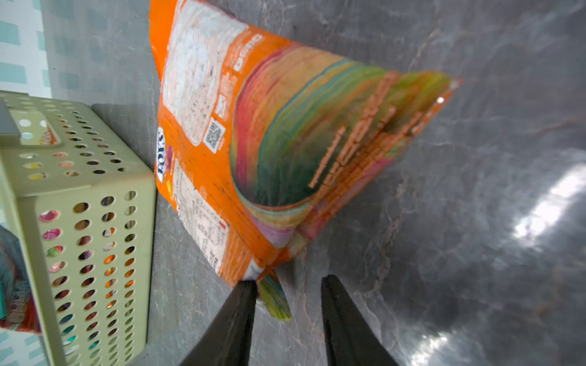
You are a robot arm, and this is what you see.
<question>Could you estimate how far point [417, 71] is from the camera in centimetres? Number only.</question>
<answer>7.4</answer>
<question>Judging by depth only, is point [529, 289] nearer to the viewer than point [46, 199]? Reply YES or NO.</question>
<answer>YES</answer>
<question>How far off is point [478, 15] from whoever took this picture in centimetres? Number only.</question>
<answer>6.4</answer>
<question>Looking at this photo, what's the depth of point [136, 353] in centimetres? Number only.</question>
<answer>28.2</answer>
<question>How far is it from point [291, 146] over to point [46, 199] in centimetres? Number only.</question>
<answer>17.0</answer>
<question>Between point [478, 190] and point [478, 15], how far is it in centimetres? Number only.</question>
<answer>5.2</answer>
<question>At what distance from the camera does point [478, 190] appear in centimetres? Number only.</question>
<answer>7.0</answer>
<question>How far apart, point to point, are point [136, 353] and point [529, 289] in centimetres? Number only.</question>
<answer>40.7</answer>
